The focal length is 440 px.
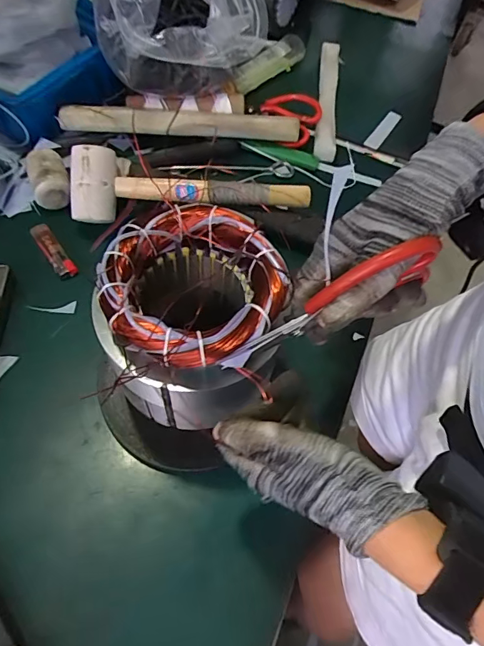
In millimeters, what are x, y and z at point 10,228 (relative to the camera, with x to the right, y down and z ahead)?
(-296, -121, 568)

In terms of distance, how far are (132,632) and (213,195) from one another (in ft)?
1.501

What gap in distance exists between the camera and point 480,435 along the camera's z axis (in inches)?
12.49

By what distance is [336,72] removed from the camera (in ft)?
2.528

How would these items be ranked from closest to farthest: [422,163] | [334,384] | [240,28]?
[422,163] < [334,384] < [240,28]

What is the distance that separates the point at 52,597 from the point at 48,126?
1.804 feet

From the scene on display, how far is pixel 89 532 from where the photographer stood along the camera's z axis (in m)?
0.403

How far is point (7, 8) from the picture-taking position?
0.544 m

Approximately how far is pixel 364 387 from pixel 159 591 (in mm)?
321

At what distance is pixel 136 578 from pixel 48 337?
262 millimetres

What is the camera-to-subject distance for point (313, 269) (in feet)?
0.973

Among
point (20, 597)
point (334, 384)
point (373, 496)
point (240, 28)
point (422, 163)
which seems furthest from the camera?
point (240, 28)

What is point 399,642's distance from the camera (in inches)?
16.32

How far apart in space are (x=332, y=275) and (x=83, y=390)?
30.2 cm

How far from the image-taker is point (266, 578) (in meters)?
0.403

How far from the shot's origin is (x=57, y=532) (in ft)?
1.305

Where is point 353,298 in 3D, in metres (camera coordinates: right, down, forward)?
(0.067, -0.015, 0.265)

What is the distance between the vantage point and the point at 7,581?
37.1 cm

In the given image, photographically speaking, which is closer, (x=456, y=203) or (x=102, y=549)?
(x=456, y=203)

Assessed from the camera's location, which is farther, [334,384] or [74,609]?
[334,384]

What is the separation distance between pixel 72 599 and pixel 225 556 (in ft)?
0.441

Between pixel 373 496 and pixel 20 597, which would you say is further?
pixel 20 597

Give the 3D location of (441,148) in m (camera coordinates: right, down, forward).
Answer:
(0.120, -0.105, 0.265)
